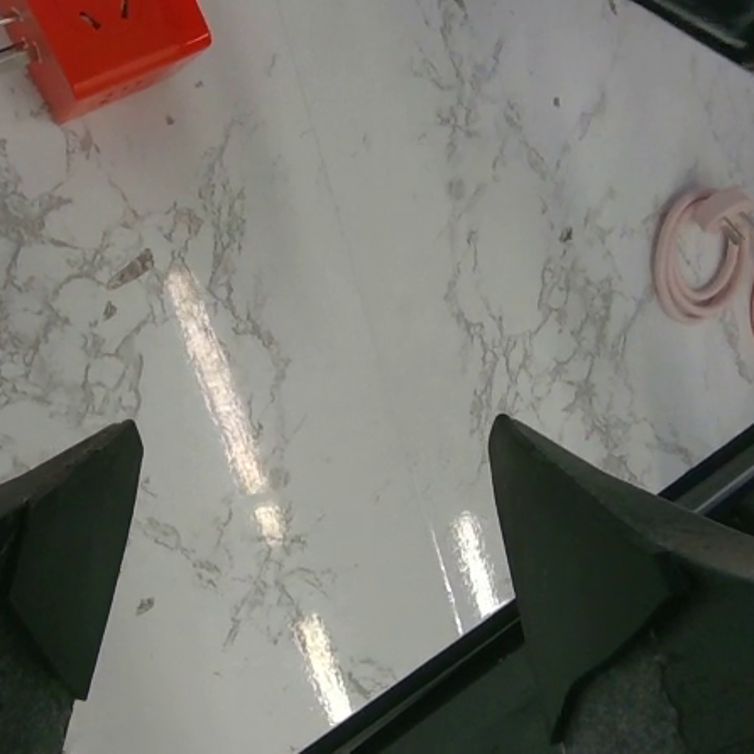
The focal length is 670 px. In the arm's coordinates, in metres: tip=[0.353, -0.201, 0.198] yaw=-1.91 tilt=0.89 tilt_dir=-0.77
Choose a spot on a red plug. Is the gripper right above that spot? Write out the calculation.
Red plug: at (100, 17)
Where the gripper would land: (137, 357)
Offset right in the image ≈ -0.023 m
Offset up in the image ≈ 0.128 m
Image right, in the arm's axes = (cos(yaw), sin(yaw)) = (cos(-1.91), sin(-1.91)) = (-0.333, -0.943)
Image up, in the arm's axes = (-sin(yaw), cos(yaw)) = (0.943, -0.333)
Move = offset right * image right + offset up * image up = -0.023 * (-0.333, -0.943) + 0.128 * (0.943, -0.333) = (0.128, -0.021) m
Goal = tip + move = (0.353, -0.201) + (0.128, -0.021) = (0.481, -0.222) m
Distance to move = sqrt(0.128^2 + (-0.021)^2) = 0.130 m
Lined up (within 0.02 m)? 0.130 >= 0.02, so no
